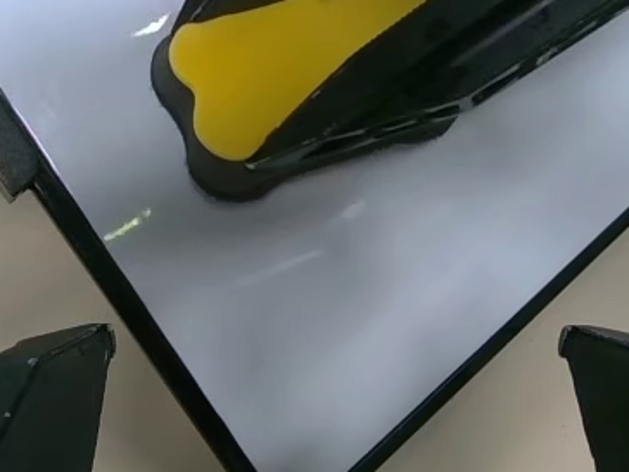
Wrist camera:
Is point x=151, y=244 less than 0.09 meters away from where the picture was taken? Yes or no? no
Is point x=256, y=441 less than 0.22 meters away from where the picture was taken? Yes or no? yes
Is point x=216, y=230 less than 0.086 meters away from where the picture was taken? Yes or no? no
